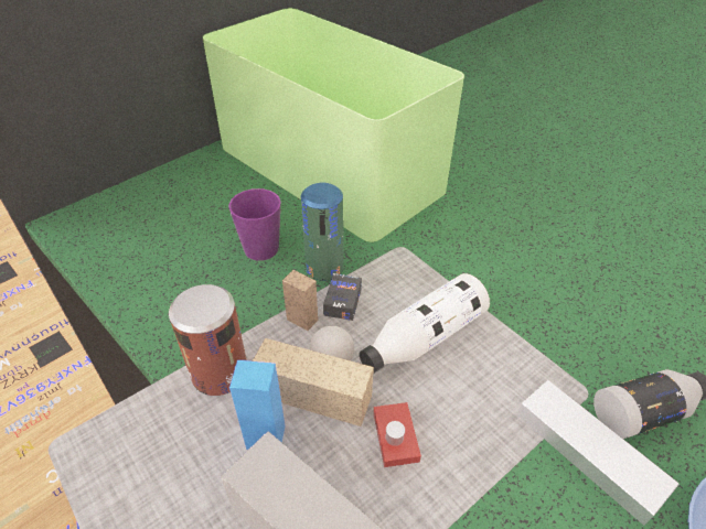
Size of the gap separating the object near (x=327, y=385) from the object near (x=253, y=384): 25 millimeters
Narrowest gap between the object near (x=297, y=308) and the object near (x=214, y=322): 76 millimeters
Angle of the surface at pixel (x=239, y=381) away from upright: 88 degrees
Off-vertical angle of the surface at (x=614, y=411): 0 degrees
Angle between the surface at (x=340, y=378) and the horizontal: 0 degrees
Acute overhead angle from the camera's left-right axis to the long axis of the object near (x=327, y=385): 18 degrees
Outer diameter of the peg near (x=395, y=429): 19 millimeters
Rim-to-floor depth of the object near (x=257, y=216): 76 millimeters
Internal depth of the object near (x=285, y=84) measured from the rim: 199 millimeters
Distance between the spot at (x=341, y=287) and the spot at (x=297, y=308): 73 millimeters
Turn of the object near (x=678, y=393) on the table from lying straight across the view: 18 degrees
